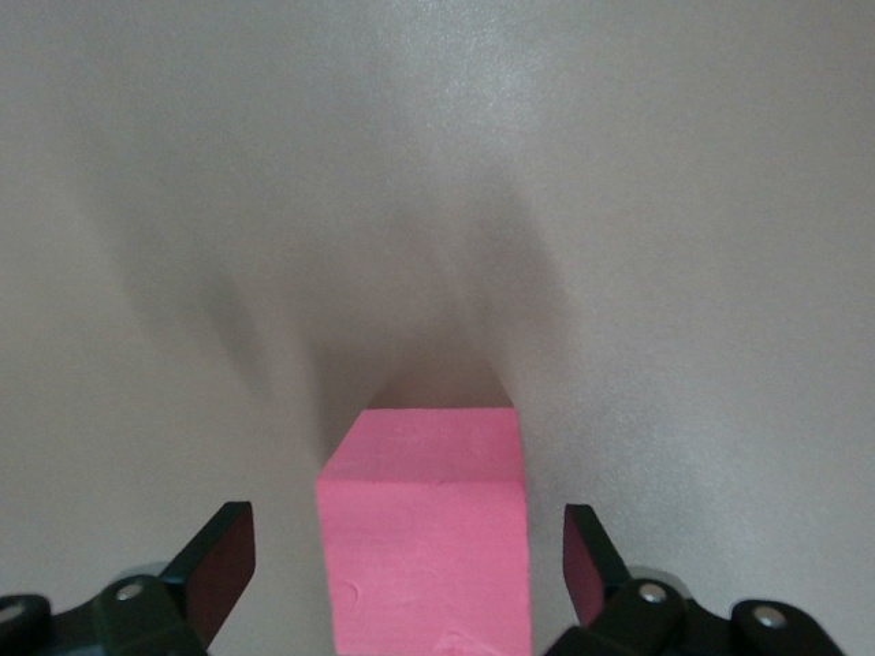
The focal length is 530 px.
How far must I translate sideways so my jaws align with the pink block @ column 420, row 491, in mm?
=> Right 4 mm.
